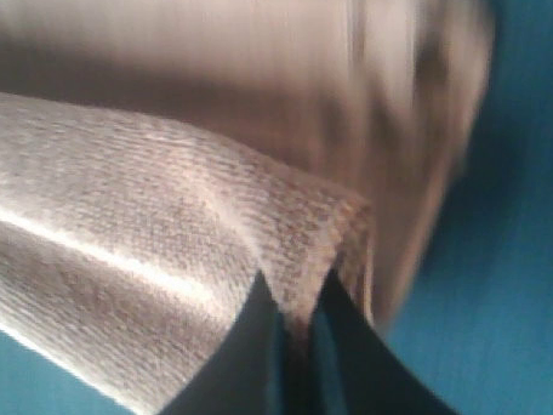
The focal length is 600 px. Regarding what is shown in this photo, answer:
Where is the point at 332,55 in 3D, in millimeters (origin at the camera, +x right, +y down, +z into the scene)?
(16, -44, 172)

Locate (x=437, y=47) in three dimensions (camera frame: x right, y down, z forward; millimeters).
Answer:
(43, -43, 160)

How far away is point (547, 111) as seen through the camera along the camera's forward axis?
0.15 m

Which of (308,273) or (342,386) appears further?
(308,273)

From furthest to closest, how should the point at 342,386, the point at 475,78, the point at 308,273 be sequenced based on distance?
the point at 475,78, the point at 308,273, the point at 342,386

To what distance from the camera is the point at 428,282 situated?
178 mm

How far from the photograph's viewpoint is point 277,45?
17.8 cm

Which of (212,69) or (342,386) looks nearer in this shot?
(342,386)

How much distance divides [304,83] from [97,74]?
7.7 centimetres

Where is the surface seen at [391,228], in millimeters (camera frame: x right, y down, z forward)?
(33, 6, 176)

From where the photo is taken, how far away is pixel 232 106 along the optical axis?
18.9cm

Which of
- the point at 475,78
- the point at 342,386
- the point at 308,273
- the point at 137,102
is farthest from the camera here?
the point at 137,102

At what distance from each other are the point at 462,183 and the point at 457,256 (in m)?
0.02

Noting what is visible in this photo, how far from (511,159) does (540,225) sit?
0.062 feet

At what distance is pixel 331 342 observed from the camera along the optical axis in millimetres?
90

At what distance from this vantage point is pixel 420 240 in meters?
0.18

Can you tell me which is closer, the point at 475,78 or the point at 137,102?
the point at 475,78

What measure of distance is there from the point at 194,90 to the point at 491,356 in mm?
119

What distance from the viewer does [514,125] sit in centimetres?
15.7

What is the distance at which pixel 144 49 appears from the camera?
0.20m

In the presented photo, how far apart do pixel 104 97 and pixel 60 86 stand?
20mm

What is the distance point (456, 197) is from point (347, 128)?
0.04 meters

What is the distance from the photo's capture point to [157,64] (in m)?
0.20
